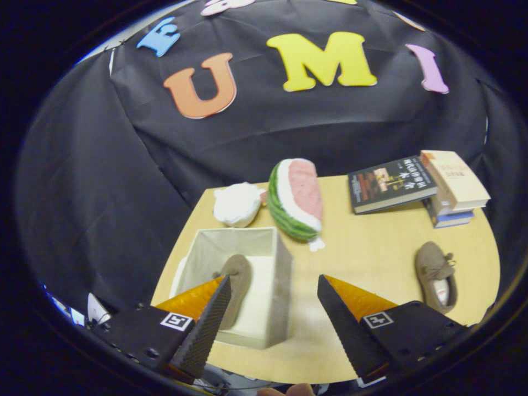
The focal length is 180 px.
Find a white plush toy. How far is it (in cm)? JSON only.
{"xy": [236, 205], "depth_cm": 50.5}
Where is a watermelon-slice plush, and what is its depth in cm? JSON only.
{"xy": [296, 199], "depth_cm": 41.7}
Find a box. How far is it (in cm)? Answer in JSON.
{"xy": [262, 282], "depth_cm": 38.1}
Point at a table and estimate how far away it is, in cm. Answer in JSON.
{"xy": [362, 248], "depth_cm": 40.2}
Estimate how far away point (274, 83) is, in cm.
51.2
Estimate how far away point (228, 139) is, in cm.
70.1
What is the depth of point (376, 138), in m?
0.613
